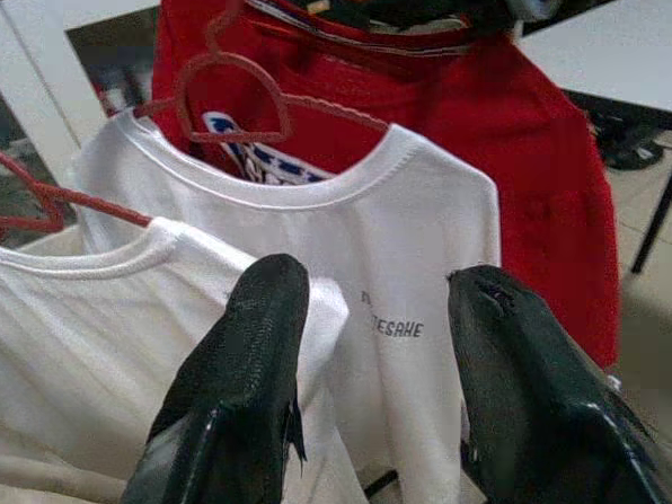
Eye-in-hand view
Of the point at 538,174 and the point at 108,421, the one farther from the camera is the point at 108,421.
The camera is separated from the point at 518,288 by eighty-three millimetres.
The distance between the camera and the point at 184,233 comes out to two hundred forty-three millimetres.
The depth at the point at 417,156 is two hundred ninety-one millimetres.
For the point at 482,425 versus the point at 598,227, closer to the camera is the point at 482,425.
